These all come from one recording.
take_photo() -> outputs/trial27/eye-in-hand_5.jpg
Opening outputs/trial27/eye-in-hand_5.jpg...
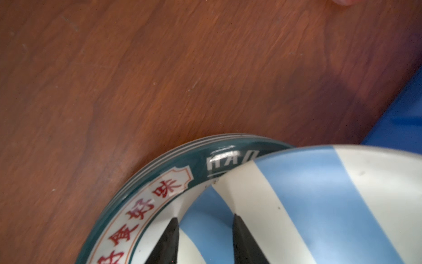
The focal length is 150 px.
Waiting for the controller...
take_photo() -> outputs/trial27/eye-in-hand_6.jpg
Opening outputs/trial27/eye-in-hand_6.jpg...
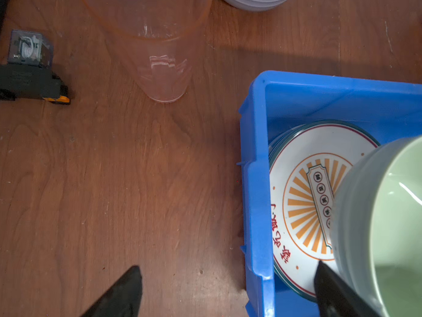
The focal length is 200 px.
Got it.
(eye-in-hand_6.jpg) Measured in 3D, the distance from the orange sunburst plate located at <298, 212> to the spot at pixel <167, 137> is 18.1 centimetres.
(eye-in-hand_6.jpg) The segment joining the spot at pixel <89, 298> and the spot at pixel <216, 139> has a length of 21.8 centimetres.
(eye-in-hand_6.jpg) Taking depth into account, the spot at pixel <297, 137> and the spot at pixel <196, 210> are 14.8 centimetres apart.
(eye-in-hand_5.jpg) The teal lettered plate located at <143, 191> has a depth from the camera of 7.8 centimetres.
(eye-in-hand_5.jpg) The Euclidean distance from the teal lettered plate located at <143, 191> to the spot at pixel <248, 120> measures 9.0 centimetres.
